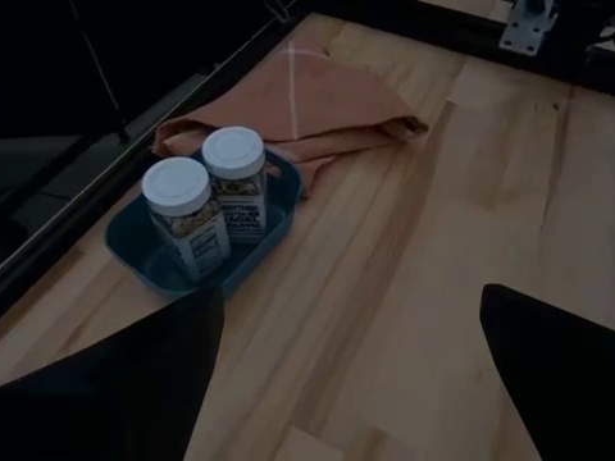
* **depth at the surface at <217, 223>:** 32.0 centimeters.
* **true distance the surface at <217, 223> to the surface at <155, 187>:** 5.5 centimeters.
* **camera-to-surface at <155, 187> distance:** 28.4 centimeters.
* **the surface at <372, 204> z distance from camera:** 42.1 centimeters.
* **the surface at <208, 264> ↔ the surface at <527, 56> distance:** 51.1 centimeters.
